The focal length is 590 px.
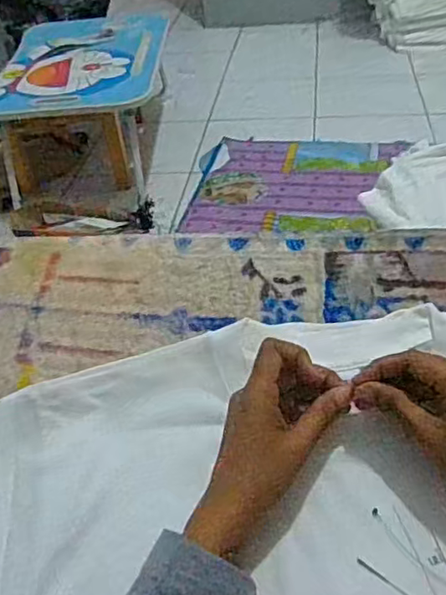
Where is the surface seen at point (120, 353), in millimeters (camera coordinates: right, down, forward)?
(-92, 50, 526)

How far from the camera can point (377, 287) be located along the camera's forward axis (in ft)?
1.77

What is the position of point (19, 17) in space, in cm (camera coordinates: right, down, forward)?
(-64.7, -89.0, 189.9)

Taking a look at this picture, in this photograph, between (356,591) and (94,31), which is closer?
(356,591)

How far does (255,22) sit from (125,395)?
7.585 ft

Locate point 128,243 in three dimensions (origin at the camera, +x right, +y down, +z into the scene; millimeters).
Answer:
(-98, -56, 614)

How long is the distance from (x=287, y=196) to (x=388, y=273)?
844 mm

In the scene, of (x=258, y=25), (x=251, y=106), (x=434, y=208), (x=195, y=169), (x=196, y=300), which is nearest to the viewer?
(x=196, y=300)

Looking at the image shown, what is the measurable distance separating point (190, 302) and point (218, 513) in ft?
0.75

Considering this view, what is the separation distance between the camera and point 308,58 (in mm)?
2042

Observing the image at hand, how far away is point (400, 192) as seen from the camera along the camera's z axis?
1.01 metres

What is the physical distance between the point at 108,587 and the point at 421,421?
0.799 feet

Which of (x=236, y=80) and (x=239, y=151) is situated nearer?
(x=239, y=151)

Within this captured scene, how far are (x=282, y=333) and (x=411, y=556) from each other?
0.18m

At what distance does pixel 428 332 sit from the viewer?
1.504 feet

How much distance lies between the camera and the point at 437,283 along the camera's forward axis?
1.751 feet

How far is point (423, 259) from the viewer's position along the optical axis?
0.55 metres

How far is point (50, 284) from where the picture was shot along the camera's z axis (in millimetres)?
589

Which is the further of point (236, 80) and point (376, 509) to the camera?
point (236, 80)

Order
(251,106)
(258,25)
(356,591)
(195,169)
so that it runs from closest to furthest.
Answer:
1. (356,591)
2. (195,169)
3. (251,106)
4. (258,25)

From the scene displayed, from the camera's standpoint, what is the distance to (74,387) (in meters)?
0.47

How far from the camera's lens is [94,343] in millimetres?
538

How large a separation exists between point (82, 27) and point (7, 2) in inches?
18.98
